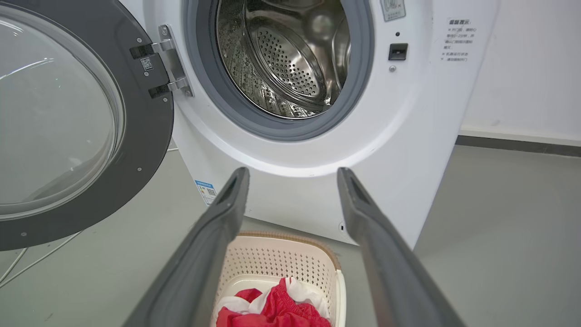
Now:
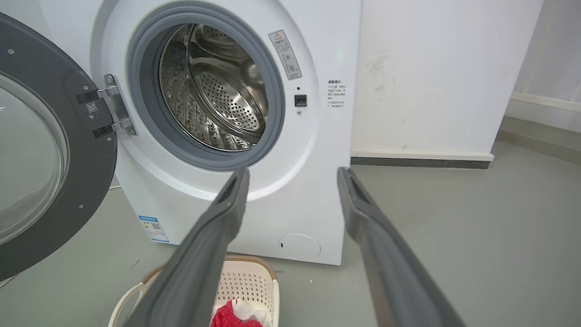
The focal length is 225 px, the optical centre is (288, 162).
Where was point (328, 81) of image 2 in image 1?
[450, 22]
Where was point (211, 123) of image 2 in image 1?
[267, 87]
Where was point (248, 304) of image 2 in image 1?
[302, 285]
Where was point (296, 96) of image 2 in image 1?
[392, 46]
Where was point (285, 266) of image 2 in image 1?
[343, 250]
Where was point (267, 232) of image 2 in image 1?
[326, 213]
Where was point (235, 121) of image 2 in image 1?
[292, 86]
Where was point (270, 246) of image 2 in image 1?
[329, 228]
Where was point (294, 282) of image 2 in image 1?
[352, 268]
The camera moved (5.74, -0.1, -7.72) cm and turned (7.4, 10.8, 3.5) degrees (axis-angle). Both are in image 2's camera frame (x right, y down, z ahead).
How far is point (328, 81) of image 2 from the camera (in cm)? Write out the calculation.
In image 1: (450, 22)
Lens distortion: too large to triangulate
Depth ~ 37.6 cm
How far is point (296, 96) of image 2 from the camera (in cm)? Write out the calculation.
In image 1: (392, 46)
Lens distortion: small
Corrected for the turn = (392, 46) rotated by (-7.4, -10.8, -3.5) degrees = (335, 82)
Shift in x = 335 - 296 = 39 px
Pixels from centre = 335 - 288 = 47 px
Depth = (focal length * move right - pixels from centre * move ahead) / shift = (225 * 5.74 - 47 * (-7.72)) / 39 = (1291.5 - (-362.84)) / 39 = 1654.34 / 39 = 42.4 cm
